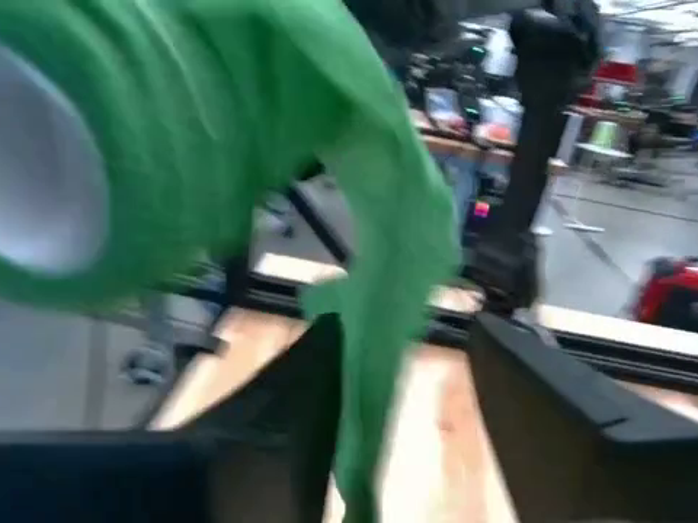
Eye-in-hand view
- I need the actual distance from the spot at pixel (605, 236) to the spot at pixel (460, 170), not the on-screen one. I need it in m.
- I get 2.213 m.
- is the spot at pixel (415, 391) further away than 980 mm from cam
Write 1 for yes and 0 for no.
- 0
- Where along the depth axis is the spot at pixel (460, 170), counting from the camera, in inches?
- It's 84.7 in away.
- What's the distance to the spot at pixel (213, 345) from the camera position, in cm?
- It's about 57.2 cm away.
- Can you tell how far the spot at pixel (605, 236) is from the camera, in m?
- Maybe 3.717 m.
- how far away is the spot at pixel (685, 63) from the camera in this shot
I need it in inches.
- Maybe 157.1 in.
